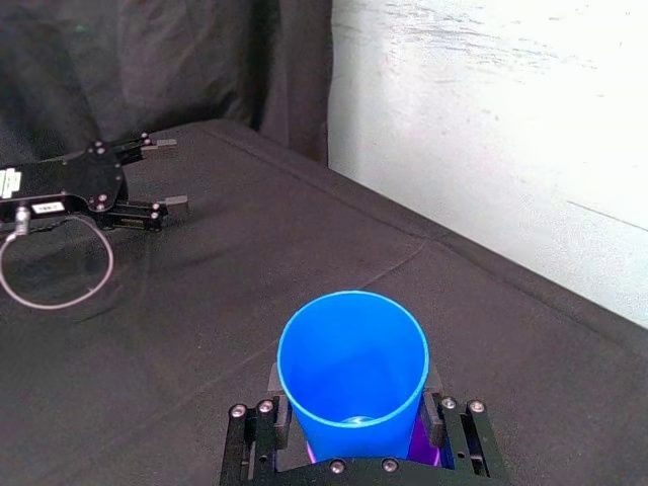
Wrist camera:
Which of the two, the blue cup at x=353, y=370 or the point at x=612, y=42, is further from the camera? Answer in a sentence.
Of the blue cup at x=353, y=370 and the point at x=612, y=42, the more remote from the camera is the point at x=612, y=42.

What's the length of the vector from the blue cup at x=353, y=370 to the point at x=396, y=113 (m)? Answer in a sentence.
Taking depth into account, the blue cup at x=353, y=370 and the point at x=396, y=113 are 0.723 meters apart.

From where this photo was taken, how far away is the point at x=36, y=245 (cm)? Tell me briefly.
The depth of the point at x=36, y=245 is 47.4 centimeters.

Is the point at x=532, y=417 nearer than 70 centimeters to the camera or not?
Yep

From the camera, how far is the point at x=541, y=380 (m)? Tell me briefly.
The point at x=541, y=380 is at a depth of 0.305 meters.

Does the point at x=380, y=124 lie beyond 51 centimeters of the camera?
Yep

